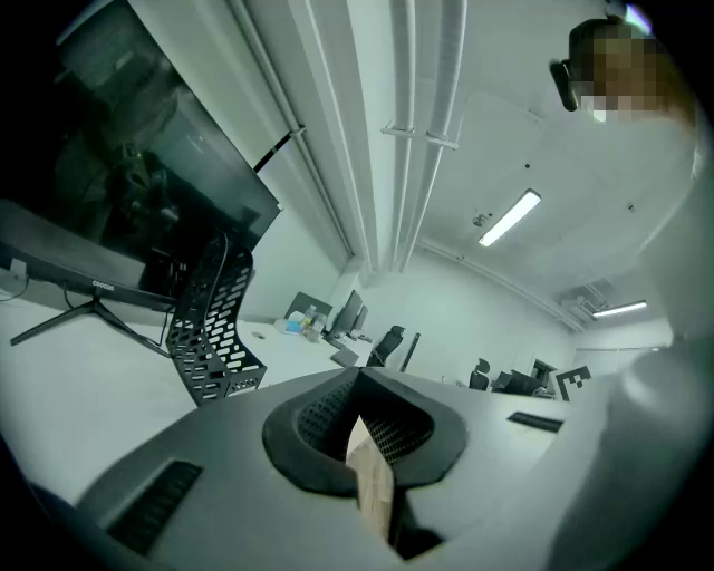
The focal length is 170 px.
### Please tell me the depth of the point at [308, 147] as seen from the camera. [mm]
857 millimeters

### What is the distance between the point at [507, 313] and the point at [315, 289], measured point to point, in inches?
149.6 inches

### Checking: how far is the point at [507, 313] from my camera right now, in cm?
286.8 centimeters

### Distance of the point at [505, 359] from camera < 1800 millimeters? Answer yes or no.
No

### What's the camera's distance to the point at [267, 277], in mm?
1064 millimeters

